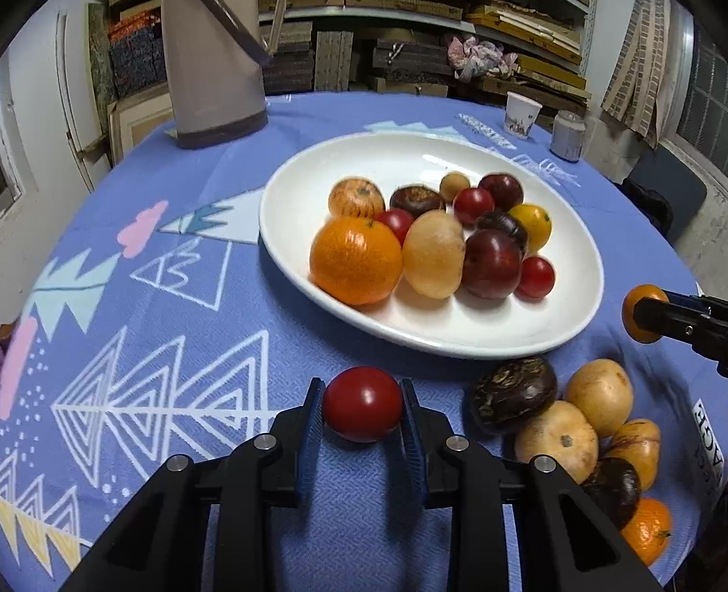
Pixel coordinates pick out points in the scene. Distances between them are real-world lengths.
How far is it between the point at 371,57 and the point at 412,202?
1381 millimetres

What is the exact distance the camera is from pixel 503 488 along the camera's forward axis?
0.195ft

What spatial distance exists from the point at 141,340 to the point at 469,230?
24.5cm

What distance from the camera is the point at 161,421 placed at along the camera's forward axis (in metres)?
0.117

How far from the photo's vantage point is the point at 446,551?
0.088m

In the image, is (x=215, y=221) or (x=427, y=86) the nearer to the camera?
(x=215, y=221)

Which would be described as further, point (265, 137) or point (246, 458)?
point (265, 137)

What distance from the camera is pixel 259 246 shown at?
20.5 centimetres

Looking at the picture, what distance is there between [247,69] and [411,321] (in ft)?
1.376

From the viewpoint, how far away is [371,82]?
121.6 cm

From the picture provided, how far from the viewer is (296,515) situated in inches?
3.84

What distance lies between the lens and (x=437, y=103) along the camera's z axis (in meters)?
0.555

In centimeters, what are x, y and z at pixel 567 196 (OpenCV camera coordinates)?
(27.2, -13.7, 31.2)

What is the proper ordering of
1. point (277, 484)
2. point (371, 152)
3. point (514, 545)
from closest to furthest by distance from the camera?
1. point (277, 484)
2. point (514, 545)
3. point (371, 152)

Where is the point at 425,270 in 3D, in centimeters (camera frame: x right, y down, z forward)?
(3.0, -1.3, 14.4)

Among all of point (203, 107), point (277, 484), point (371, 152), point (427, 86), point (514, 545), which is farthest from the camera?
point (427, 86)

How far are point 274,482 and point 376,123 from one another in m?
0.466

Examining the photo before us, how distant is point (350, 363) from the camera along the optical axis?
14.8 cm

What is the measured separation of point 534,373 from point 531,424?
0.92 inches

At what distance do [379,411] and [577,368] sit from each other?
143 mm

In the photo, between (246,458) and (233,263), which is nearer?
(246,458)

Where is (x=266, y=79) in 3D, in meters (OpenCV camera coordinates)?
(-0.441, -1.000, 1.035)

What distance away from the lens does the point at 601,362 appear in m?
0.120
